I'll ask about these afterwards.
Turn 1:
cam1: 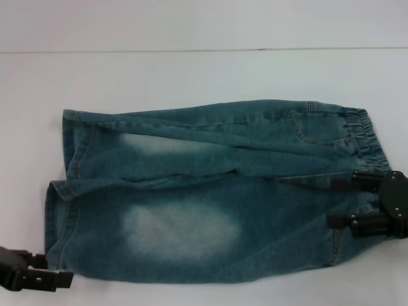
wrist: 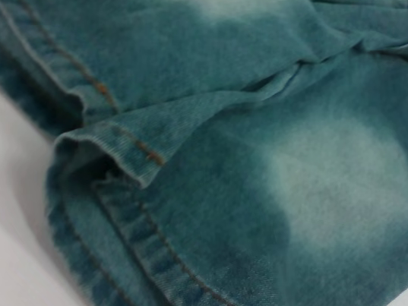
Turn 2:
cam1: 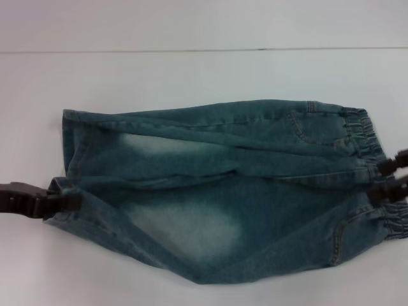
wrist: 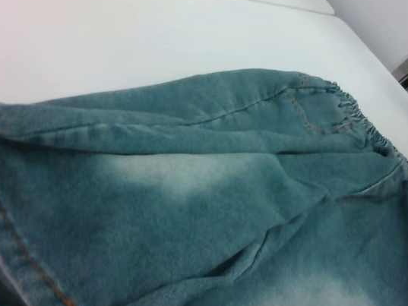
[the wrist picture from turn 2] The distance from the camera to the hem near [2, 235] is 23cm.
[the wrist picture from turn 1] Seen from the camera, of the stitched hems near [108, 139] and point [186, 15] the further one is point [186, 15].
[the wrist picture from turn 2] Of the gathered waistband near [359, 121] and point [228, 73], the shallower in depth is point [228, 73].
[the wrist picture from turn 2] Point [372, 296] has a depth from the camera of 38cm.
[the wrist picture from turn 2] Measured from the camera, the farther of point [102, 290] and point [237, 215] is point [237, 215].
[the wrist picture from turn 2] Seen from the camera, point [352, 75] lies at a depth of 71cm.
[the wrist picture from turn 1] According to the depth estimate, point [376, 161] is 34cm from the camera.
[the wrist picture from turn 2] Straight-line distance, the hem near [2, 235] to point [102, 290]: 6cm.
